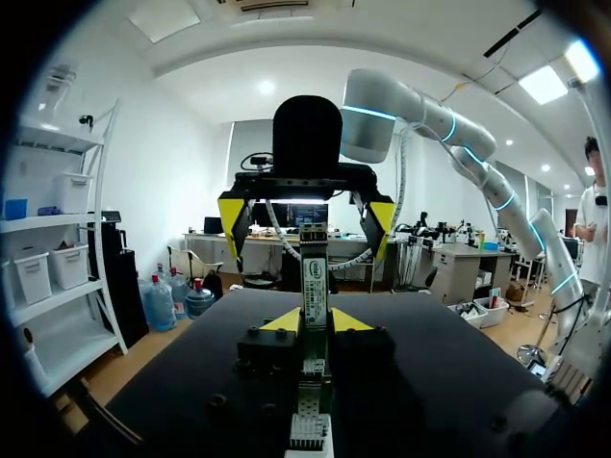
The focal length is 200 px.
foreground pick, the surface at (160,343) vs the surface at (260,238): The surface at (160,343).
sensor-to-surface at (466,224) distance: 229 centimeters.
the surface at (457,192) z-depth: 255 centimeters.
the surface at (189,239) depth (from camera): 254 centimeters.
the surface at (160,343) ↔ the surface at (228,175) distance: 261 centimeters.
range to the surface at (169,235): 214 centimeters.
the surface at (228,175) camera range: 303 centimeters.
